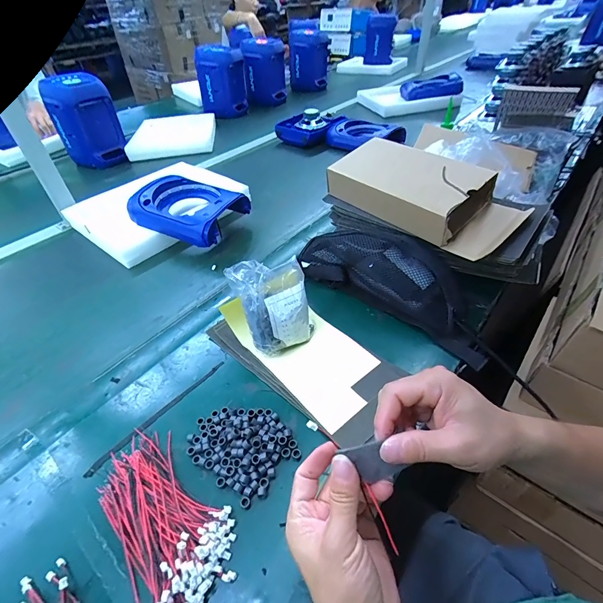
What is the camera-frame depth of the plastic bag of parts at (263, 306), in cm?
46.7
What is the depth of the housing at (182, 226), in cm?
75.5
